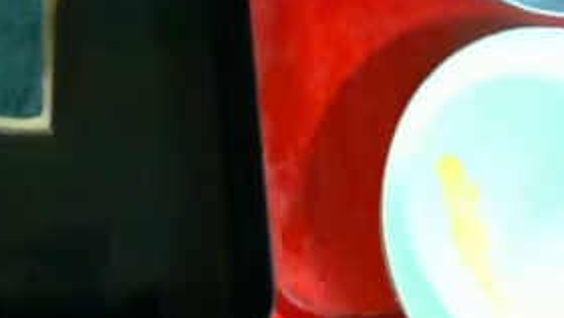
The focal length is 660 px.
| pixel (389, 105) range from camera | 32.6 cm |
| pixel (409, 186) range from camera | 31.3 cm |
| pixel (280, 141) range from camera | 30.7 cm |
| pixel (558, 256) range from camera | 33.5 cm |
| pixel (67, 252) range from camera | 26.9 cm |
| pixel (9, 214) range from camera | 26.3 cm |
